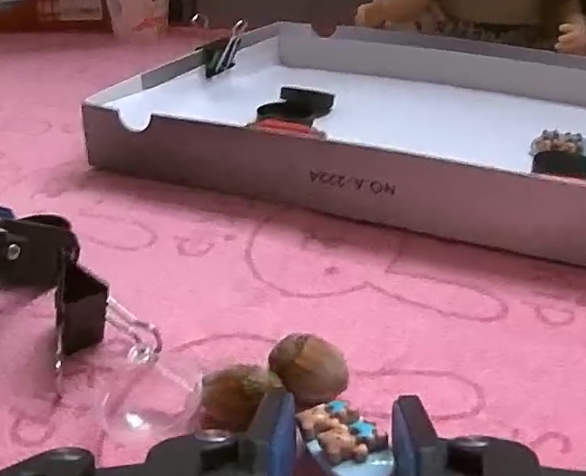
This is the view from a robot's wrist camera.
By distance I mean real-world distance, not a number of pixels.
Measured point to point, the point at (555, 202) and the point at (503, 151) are 0.12 meters apart.
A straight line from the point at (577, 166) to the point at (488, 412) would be 0.18 meters long.
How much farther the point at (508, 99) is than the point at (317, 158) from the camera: 0.16 meters.
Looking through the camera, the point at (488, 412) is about 0.19 meters away.
